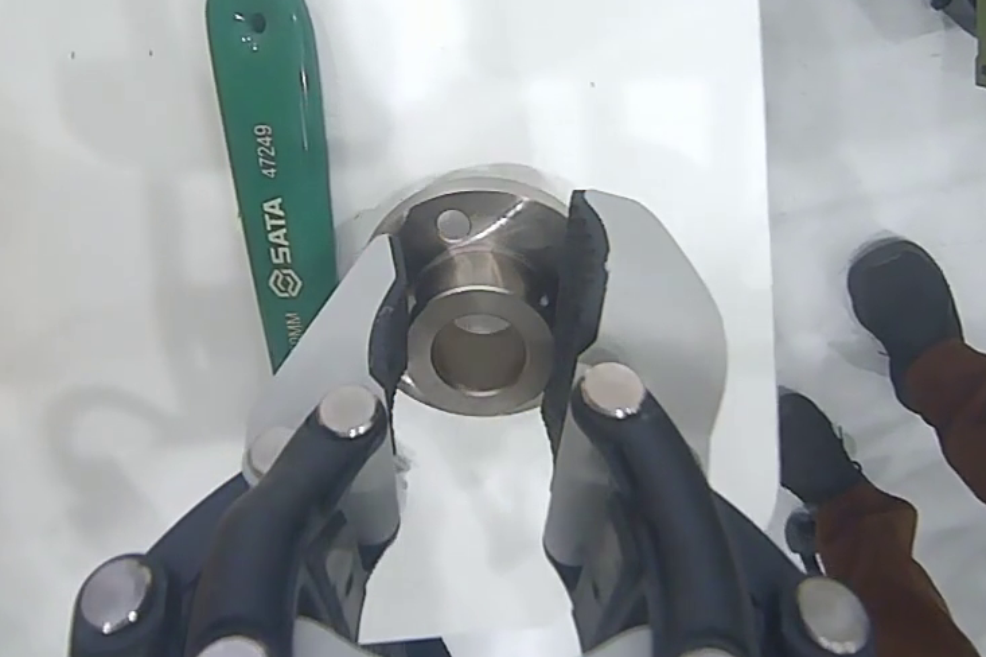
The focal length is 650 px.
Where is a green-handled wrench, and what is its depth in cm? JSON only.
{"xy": [257, 16], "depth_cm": 12.8}
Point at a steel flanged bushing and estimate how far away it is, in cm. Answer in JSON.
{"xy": [478, 244], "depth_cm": 12.4}
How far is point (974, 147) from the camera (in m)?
0.77
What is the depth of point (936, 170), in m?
0.78
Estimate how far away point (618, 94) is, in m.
0.14
